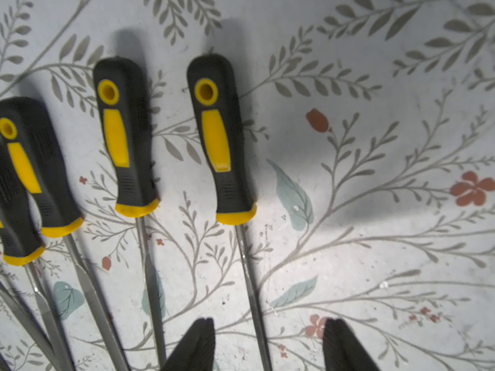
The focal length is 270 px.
Q1. Is the closest approach of the TCP's axis to the laid-out files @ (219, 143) within 0.029 m?
A: Yes
B: No
A1. B: No

Q2. Would the hand remain short of the laid-out files following a 0.01 m forward move along its axis?
A: No
B: Yes
A2. B: Yes

